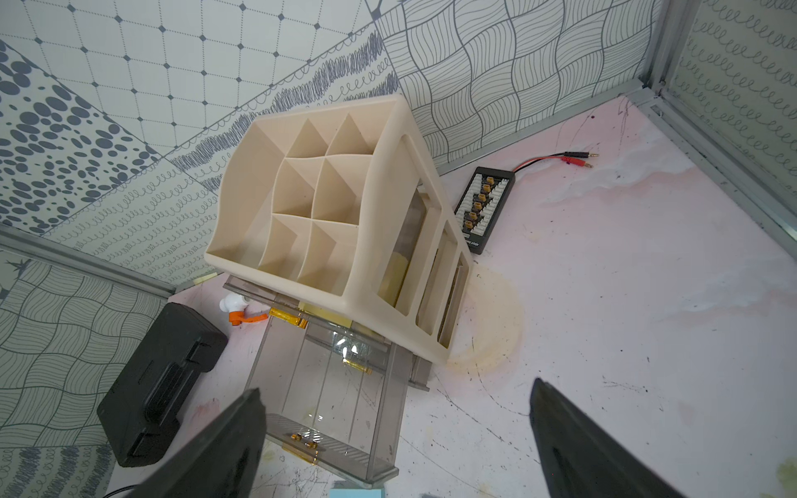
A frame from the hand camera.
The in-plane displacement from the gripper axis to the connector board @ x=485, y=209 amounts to 144 mm to the right and 68 mm down.
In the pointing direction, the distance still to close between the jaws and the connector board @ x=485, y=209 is 368 mm.
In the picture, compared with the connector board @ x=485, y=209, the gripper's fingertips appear lower.
